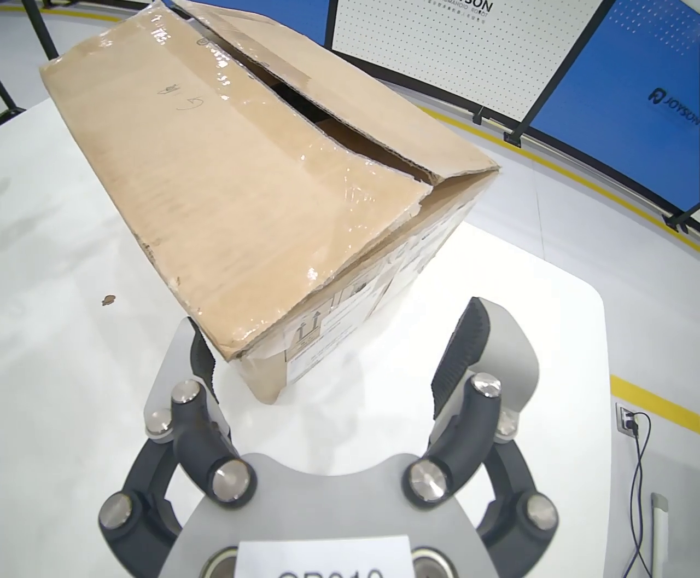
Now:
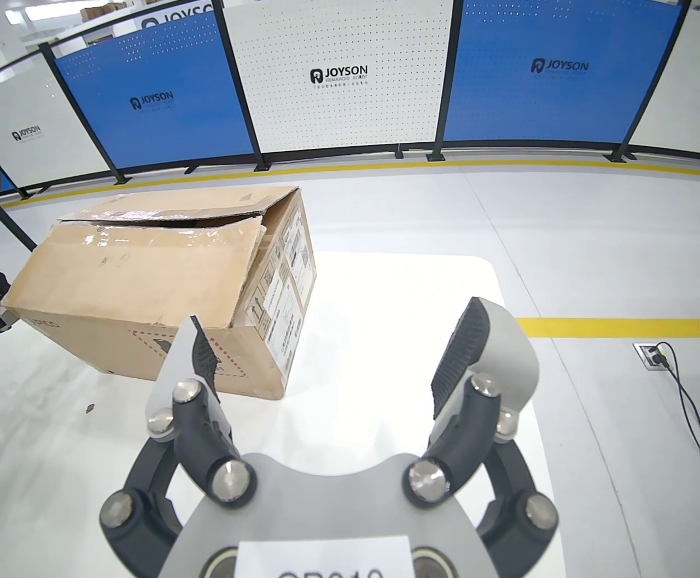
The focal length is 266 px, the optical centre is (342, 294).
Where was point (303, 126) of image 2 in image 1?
[390, 39]
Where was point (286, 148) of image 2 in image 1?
[362, 56]
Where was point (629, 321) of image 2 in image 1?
[621, 382]
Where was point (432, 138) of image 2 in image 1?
[520, 117]
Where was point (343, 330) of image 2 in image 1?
[445, 317]
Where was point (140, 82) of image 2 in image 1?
out of view
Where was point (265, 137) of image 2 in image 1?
[344, 32]
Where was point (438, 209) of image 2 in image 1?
[494, 198]
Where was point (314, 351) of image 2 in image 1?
[410, 330]
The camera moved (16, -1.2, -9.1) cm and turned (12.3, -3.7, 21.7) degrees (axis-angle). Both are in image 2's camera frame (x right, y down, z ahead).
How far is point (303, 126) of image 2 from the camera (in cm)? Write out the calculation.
Match in image 1: (390, 39)
Lens distortion: too large to triangulate
Estimated depth: about 206.2 cm
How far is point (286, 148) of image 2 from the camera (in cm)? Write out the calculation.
Match in image 1: (362, 56)
Lens distortion: too large to triangulate
Estimated depth: about 220.9 cm
